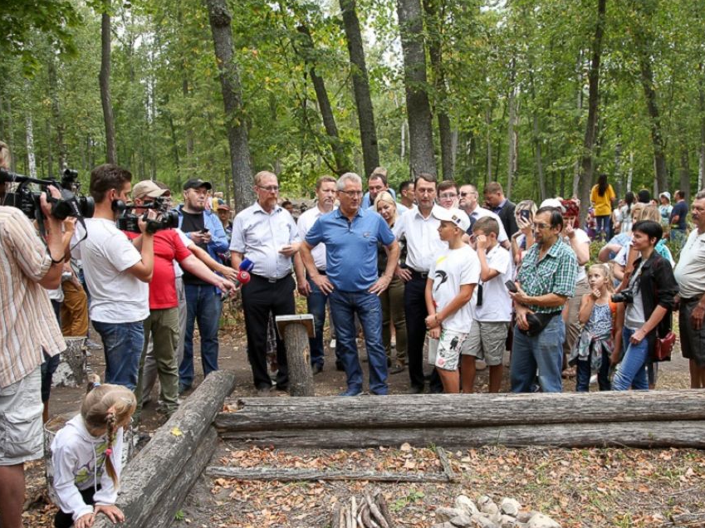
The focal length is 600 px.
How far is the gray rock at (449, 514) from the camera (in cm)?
361.7
